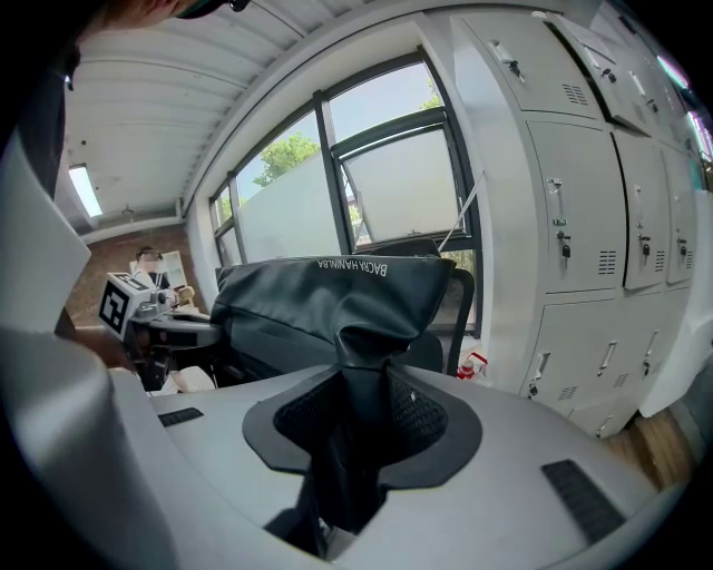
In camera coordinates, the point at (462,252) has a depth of 100.2 centimeters.
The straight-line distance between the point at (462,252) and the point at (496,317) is 51.2 centimeters.
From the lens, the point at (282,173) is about 142.7 centimeters away.
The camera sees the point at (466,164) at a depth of 74.9 centimeters.
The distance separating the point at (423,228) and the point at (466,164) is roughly 55.7 centimeters.
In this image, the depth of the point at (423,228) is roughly 123.0 centimeters.
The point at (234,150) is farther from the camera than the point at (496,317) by 74.6 centimeters.
